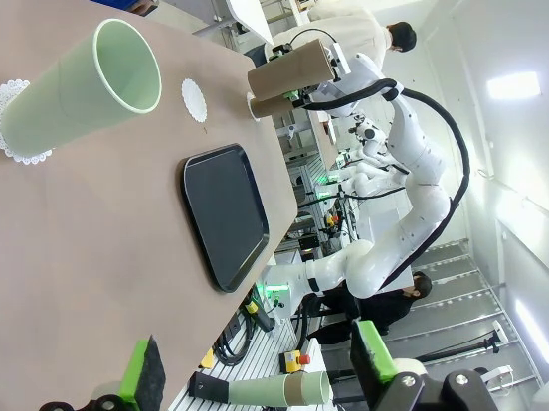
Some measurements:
Judging by eye, the surface at [507, 200] is 3.39 m from the camera.
The surface at [488, 102] sits 3.39 m from the camera.
Between the surface at [533, 324] and the surface at [171, 396], the distance is 3.90 m.
The real-world distance between the surface at [486, 134] and the surface at [488, 102] is approximately 0.39 m.
